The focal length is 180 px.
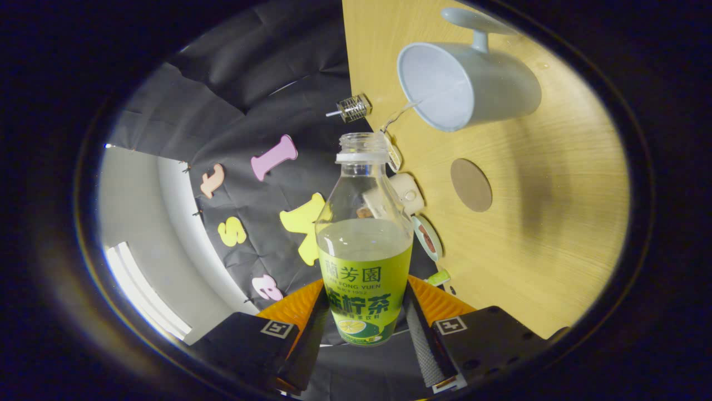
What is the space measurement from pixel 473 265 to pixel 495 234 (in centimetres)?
16.1

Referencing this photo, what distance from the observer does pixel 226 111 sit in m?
0.656

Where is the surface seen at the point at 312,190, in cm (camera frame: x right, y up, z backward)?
(-22.5, 7.1, -81.2)

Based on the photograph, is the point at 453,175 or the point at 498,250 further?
the point at 453,175

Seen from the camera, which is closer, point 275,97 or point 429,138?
point 429,138

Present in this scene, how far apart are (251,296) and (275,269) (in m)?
0.413

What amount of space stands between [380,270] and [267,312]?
2.90 inches

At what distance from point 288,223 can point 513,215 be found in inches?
34.63

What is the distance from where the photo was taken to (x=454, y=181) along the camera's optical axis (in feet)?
0.947

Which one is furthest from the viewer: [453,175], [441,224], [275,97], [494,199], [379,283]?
[275,97]

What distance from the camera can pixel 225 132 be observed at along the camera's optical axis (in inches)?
29.77

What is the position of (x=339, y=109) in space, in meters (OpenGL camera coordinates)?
(-0.072, 0.362, -0.516)

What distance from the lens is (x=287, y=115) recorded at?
752 millimetres

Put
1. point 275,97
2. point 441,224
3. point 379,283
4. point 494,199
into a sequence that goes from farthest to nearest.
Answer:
1. point 275,97
2. point 441,224
3. point 494,199
4. point 379,283

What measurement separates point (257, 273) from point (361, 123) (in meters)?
1.122

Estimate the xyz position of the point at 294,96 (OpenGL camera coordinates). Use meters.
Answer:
(-0.354, 0.653, -0.732)

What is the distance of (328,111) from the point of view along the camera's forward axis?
29.48 inches

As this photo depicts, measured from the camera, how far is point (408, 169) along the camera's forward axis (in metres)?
0.538

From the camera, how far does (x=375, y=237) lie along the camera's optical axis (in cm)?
8.8

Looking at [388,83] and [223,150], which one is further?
[223,150]

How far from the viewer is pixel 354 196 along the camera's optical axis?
0.093 meters

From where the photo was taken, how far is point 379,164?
97 mm

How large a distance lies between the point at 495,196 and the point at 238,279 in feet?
4.483
